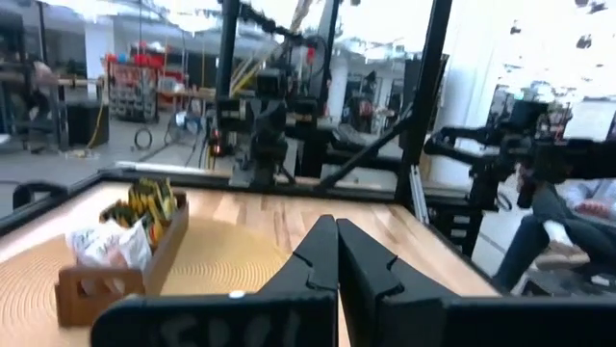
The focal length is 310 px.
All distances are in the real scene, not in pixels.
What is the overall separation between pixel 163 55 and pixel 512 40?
3968 millimetres

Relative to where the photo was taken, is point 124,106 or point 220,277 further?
point 124,106

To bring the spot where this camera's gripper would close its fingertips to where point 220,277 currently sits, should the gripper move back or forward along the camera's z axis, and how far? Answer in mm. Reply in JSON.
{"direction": "forward", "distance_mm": 243}

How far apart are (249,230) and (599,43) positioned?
3.88 meters

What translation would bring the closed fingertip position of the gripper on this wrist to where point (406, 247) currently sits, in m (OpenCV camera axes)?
(0.135, 0.088, 0.361)

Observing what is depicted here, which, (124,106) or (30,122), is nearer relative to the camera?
(30,122)

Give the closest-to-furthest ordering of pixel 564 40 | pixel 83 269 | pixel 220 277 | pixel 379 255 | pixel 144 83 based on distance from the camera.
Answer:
pixel 379 255
pixel 83 269
pixel 220 277
pixel 564 40
pixel 144 83

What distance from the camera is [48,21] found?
133.94 inches

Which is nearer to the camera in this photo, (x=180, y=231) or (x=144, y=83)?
(x=180, y=231)

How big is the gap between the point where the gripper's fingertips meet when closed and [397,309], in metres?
0.06

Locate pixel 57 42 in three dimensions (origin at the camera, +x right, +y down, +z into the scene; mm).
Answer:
(-2854, -1500, 3474)

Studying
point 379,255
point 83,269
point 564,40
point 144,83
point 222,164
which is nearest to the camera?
point 379,255

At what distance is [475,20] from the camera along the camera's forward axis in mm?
3695

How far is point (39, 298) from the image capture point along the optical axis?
0.958 feet

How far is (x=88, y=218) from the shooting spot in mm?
428

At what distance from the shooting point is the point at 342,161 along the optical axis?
2.584ft

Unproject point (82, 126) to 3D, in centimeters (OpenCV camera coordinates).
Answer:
(-237.3, -51.4, 320.6)

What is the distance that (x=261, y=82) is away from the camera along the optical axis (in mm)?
563

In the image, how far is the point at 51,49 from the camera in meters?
3.46

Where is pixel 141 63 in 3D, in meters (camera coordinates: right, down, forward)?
(-2.004, -1.335, 3.652)

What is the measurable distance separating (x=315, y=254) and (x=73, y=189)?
1.865ft

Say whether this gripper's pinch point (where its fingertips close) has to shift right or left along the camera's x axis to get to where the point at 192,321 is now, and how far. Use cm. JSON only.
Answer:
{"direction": "left", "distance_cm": 2.4}

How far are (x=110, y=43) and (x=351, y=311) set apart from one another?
4.50m

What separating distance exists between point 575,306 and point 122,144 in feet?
12.02

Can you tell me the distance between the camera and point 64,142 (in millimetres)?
3014

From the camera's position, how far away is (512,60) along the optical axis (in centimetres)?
343.9

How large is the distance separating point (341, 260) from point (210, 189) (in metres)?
0.52
